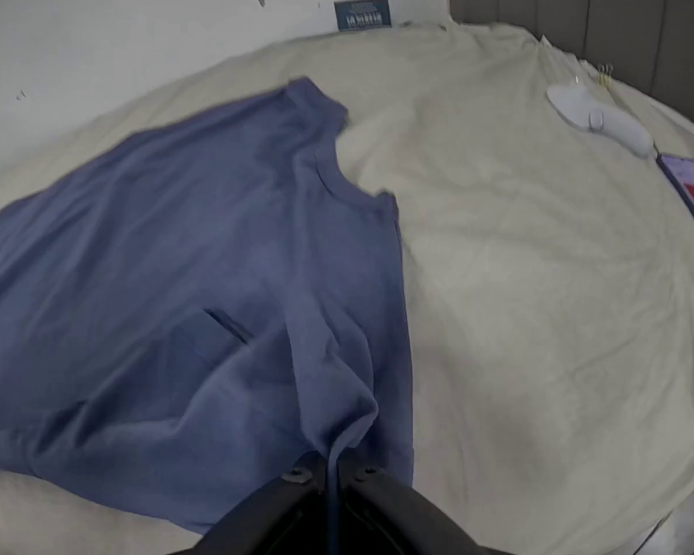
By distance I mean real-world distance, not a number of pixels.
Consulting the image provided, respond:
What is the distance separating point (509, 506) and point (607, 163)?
0.299 meters

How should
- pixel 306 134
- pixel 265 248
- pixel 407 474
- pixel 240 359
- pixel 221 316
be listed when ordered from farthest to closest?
pixel 306 134 → pixel 265 248 → pixel 221 316 → pixel 240 359 → pixel 407 474

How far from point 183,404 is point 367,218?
15.6 centimetres

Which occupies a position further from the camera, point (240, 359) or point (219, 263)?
point (219, 263)

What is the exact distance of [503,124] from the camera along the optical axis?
27.9 cm

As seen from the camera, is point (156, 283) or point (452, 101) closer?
point (156, 283)

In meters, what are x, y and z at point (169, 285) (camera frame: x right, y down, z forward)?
(-0.121, 0.003, 0.203)

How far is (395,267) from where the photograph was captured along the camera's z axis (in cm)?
18.0

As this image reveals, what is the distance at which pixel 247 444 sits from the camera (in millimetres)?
127

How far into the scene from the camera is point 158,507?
117 millimetres

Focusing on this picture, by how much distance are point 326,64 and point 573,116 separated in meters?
0.402

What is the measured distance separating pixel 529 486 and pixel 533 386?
0.154 ft

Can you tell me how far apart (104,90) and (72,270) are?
1106mm

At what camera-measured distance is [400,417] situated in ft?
0.432

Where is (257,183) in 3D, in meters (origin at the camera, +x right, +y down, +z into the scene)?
(-0.070, -0.076, 0.251)

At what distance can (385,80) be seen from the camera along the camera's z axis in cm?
38.4

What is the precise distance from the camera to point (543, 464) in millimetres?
113

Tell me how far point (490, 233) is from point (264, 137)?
0.223m

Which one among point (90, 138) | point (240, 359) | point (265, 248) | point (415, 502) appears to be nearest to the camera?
point (415, 502)

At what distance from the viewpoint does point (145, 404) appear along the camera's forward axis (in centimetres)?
15.3

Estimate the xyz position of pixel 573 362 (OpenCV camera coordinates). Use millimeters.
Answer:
(114, 40, 136)

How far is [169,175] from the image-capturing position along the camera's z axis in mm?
287

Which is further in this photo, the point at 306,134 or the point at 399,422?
the point at 306,134
